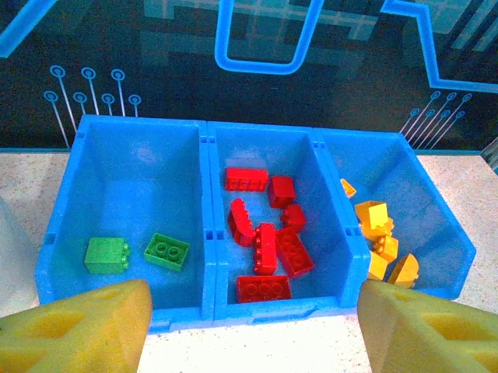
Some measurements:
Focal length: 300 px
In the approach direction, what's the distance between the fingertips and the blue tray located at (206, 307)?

about 5.6 inches

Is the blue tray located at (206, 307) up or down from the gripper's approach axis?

down

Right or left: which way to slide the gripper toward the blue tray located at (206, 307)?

left

